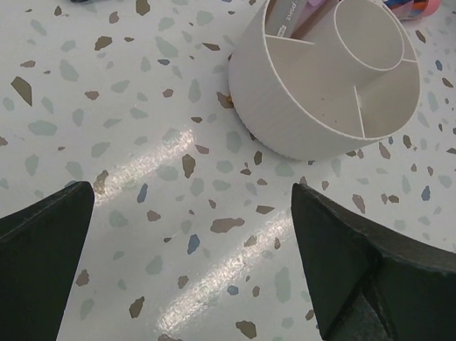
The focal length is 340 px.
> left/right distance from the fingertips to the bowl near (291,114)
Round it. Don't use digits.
Right: seven centimetres
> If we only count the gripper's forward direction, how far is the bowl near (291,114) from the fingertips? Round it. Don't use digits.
Nine centimetres
